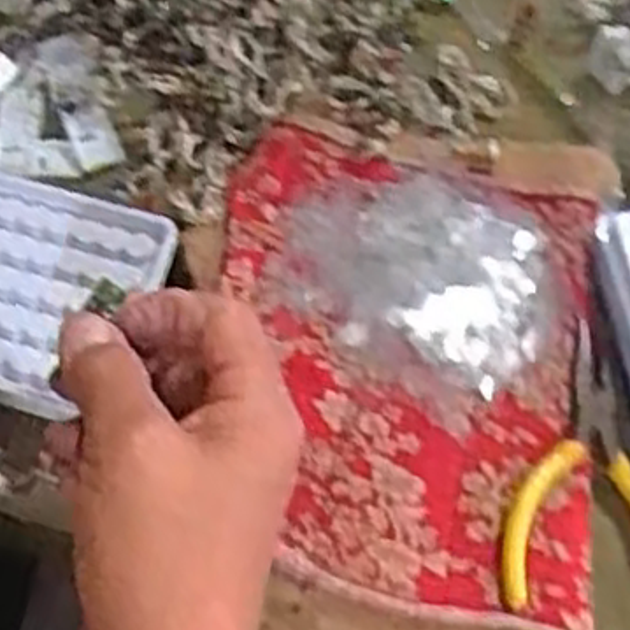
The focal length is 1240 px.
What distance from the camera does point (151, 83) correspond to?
0.548 meters

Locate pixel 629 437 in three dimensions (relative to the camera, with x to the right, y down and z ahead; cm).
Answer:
(11.9, 4.7, 47.3)

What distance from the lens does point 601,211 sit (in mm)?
505

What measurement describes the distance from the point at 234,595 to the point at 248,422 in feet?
0.171

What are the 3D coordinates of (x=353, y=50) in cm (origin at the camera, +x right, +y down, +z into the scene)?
(1.8, -12.0, 55.8)

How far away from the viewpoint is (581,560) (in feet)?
1.508

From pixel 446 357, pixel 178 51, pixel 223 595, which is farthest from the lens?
pixel 178 51

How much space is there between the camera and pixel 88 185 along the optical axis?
0.528m

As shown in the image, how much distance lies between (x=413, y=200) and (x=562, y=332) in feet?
0.271

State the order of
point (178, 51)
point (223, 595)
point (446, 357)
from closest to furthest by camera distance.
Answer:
1. point (223, 595)
2. point (446, 357)
3. point (178, 51)

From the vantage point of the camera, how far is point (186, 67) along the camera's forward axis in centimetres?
54.7

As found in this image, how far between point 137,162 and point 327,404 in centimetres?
14.3

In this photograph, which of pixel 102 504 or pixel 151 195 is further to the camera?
pixel 151 195

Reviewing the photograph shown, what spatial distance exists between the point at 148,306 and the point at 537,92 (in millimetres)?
264

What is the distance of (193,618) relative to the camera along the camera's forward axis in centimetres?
31.8

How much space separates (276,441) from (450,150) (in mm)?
213

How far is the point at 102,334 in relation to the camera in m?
0.367

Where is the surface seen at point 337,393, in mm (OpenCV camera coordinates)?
(9, 31, 486)

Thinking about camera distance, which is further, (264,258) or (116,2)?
(116,2)

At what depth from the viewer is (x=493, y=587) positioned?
1.480 feet

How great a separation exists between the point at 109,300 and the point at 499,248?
0.190 metres

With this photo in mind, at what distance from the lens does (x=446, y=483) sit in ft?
1.543

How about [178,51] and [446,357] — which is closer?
[446,357]
